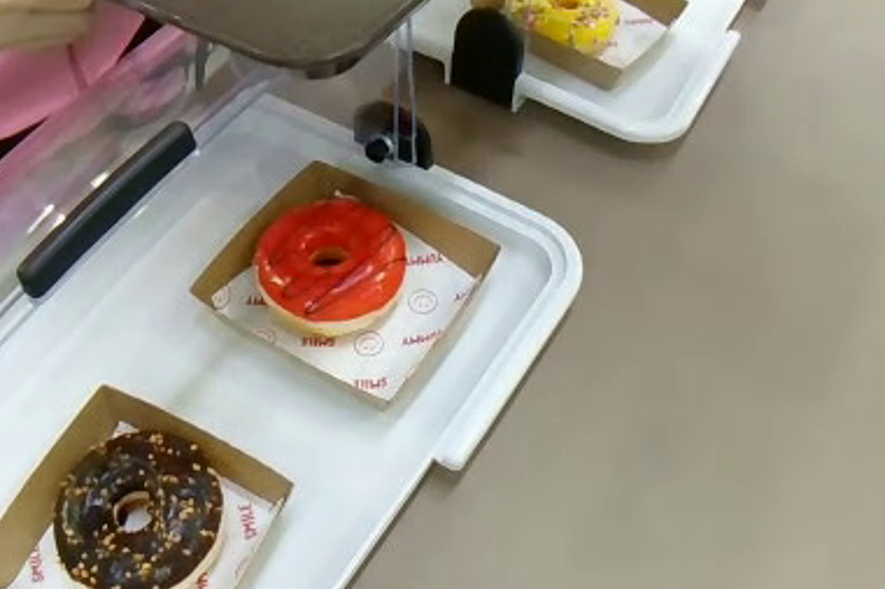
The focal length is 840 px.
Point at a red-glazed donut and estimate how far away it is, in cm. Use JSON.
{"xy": [331, 259], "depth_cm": 50.1}
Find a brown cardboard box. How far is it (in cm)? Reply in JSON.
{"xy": [31, 515], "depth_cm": 41.9}
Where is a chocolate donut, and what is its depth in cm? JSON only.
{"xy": [154, 476], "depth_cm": 41.8}
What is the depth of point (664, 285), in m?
0.537
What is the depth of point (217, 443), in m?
0.435
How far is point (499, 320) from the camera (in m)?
0.511
